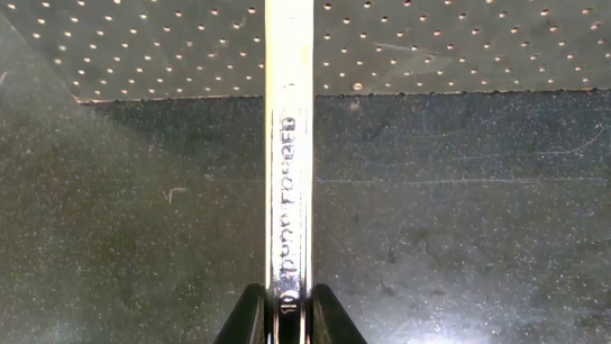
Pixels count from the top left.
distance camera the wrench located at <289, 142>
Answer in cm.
Roughly 8.4 cm
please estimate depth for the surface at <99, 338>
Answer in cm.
Roughly 26.3 cm
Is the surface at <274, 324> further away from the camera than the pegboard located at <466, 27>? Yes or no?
No
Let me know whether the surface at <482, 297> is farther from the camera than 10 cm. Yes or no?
Yes
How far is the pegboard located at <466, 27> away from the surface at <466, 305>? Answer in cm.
Roughly 19.6 cm
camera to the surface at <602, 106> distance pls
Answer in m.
Roughly 0.315 m
